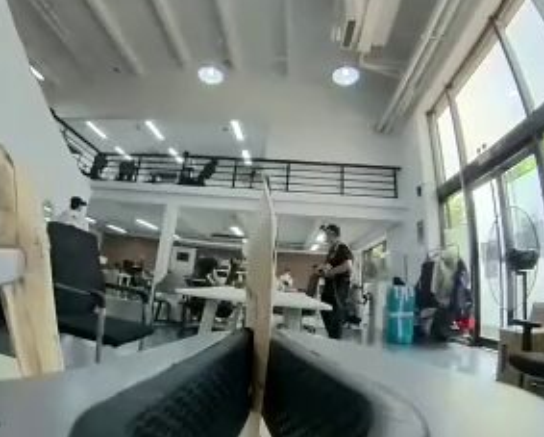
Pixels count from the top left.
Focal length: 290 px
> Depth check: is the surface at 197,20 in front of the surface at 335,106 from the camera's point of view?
Yes.
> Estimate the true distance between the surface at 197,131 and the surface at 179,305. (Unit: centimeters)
Around 426 centimetres.
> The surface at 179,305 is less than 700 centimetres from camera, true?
Yes.
